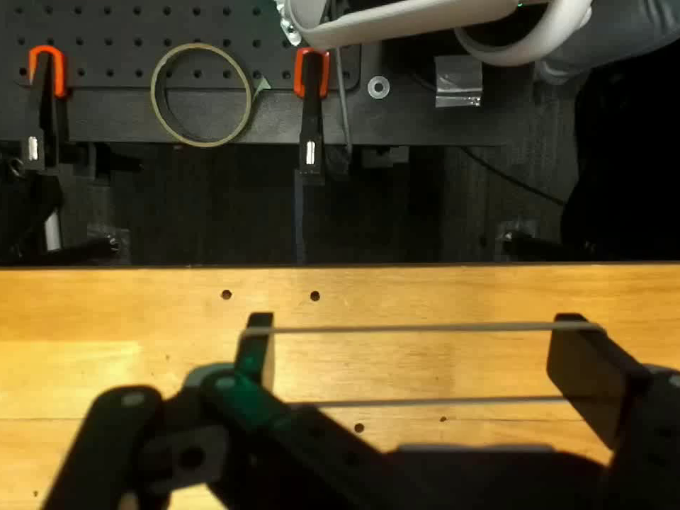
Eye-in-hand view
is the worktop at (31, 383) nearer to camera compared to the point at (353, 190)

Yes

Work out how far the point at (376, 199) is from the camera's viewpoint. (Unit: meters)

About 1.303 meters from the camera.

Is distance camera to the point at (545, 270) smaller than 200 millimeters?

No

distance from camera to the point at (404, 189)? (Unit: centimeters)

130.0 centimeters or so.

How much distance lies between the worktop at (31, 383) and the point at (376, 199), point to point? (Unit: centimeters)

94.7 centimeters or so.

